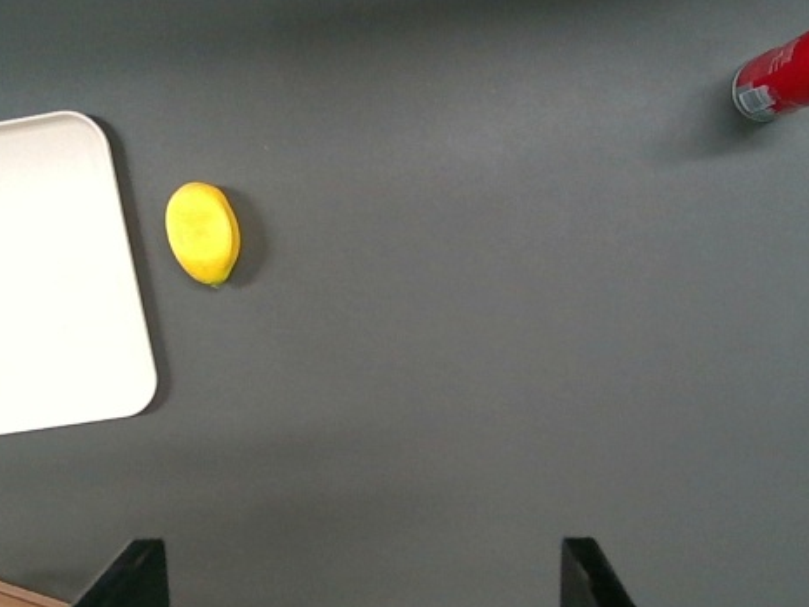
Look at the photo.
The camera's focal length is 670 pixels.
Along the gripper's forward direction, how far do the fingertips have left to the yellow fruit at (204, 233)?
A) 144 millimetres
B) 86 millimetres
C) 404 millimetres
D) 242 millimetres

C) 404 millimetres

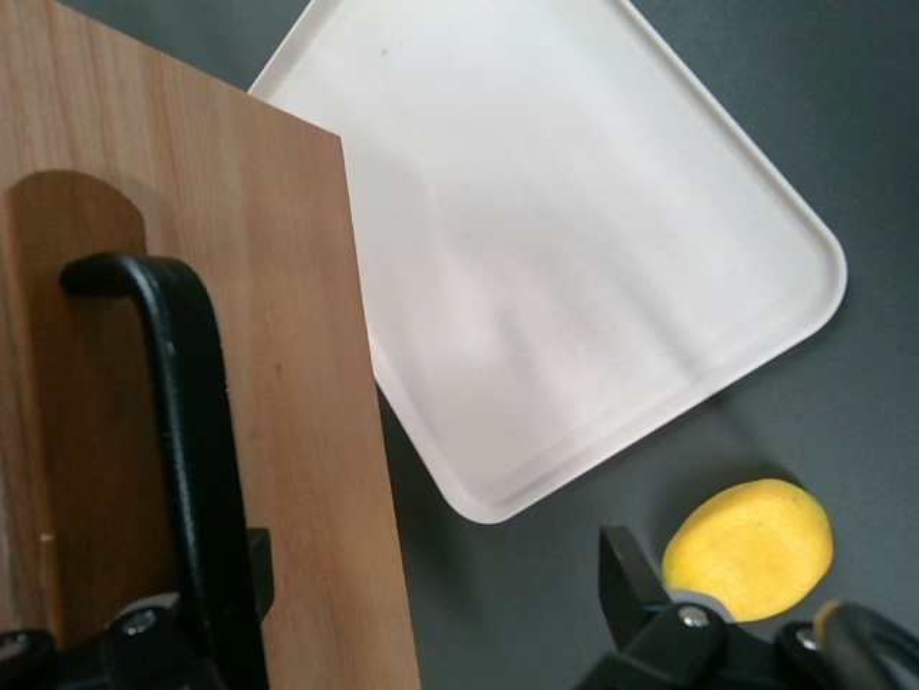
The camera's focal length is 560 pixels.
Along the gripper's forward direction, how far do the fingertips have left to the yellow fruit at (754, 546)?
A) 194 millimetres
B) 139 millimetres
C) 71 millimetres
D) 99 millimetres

D) 99 millimetres

